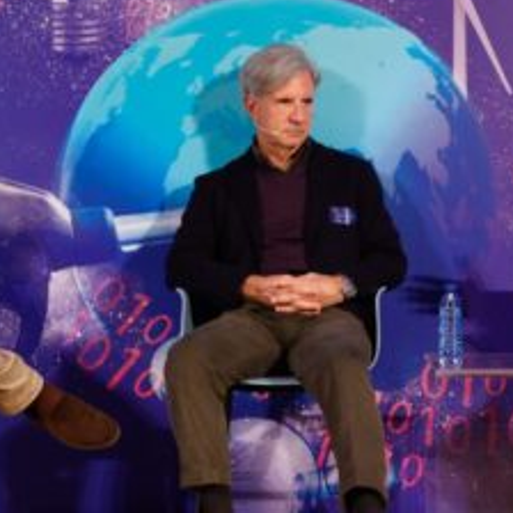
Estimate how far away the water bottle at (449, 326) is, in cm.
542.6
